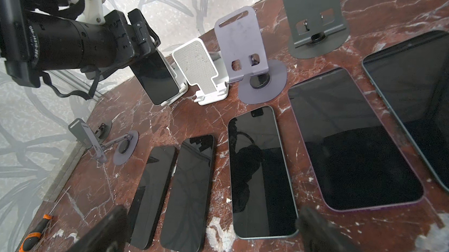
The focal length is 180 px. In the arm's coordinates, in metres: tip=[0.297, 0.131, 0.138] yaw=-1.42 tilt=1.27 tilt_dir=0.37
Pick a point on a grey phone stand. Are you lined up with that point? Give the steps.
Grey phone stand: pixel (319, 26)
Where the gripper would land, going straight down: (286, 246)
Offset right in the image ≈ 0.118 m
Offset up in the image ≈ 0.209 m
Image right, in the arm's axes = (cos(yaw), sin(yaw)) = (cos(-1.42), sin(-1.42)) = (0.150, -0.989)
Image up, in the arm's axes = (-sin(yaw), cos(yaw)) = (0.989, 0.150)
Move = offset right × image right + offset up × image up = 0.118 × (0.150, -0.989) + 0.209 × (0.989, 0.150) = (0.224, -0.085) m
New position = tip + move = (0.297, 0.131) + (0.224, -0.085) = (0.521, 0.046) m
Distance to move = √(0.224² + (-0.085)²) = 0.240 m
Lined up (within 0.02 m)? 0.240 ≥ 0.02, so no
